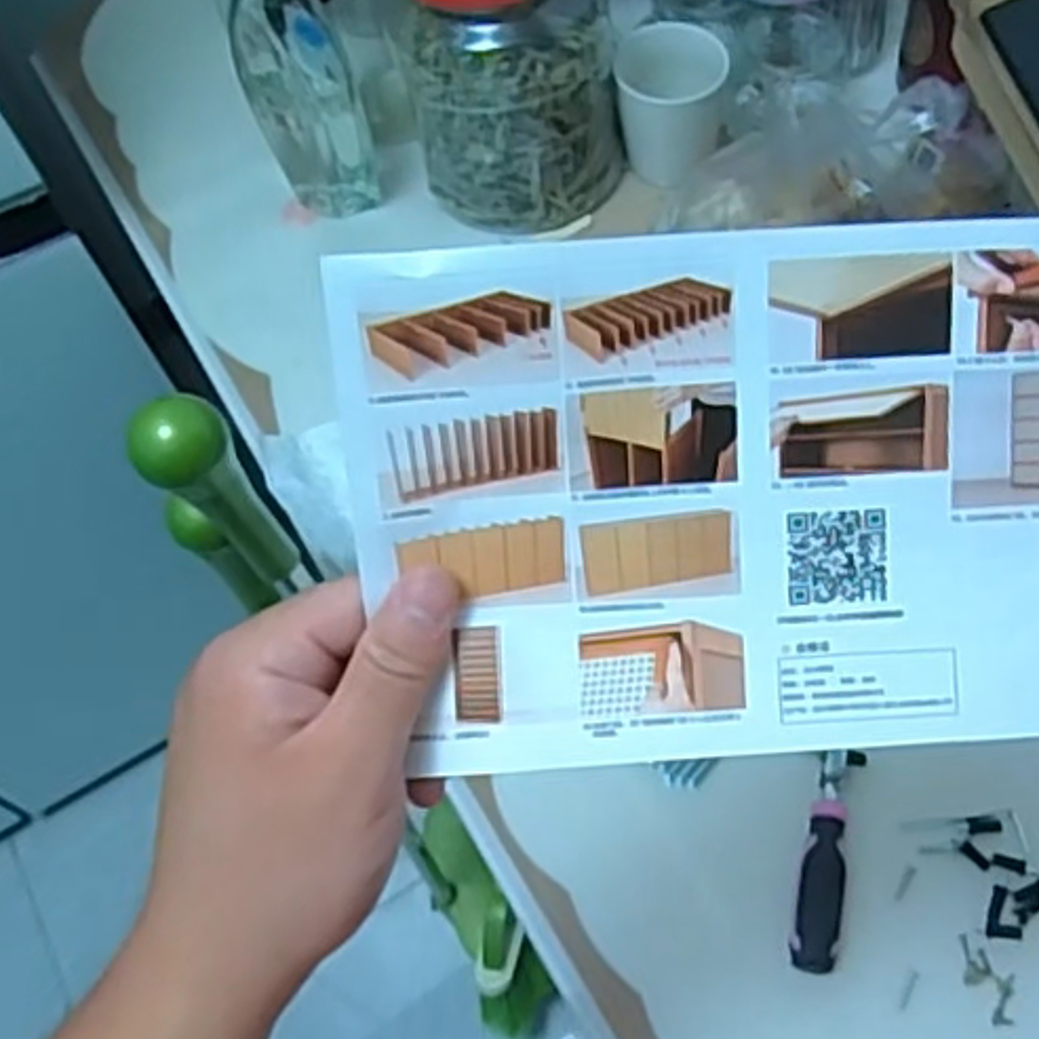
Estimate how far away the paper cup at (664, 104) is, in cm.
88.2
